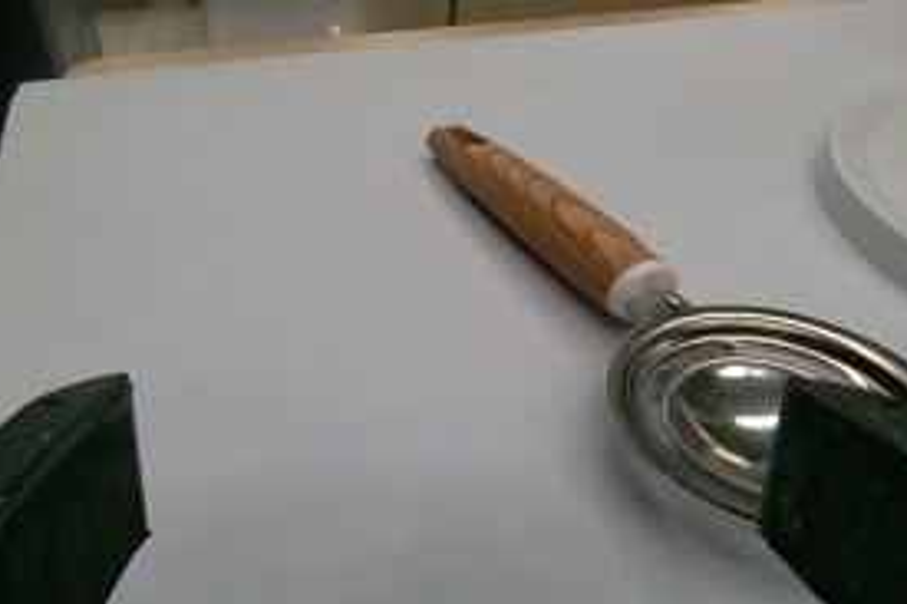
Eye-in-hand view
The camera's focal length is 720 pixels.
Quick one: is the tapered wooden utensil handle at (x=585, y=245) under 3 centimetres wide? Reply YES or NO. YES
Depth of the scoop at (x=700, y=364) from the viewer, in cm? A rough figure will do. 17 centimetres
What is the Euclidean distance between the scoop at (x=700, y=364) and the tapered wooden utensil handle at (x=585, y=245), in cm? A rough figure will do. 5 centimetres
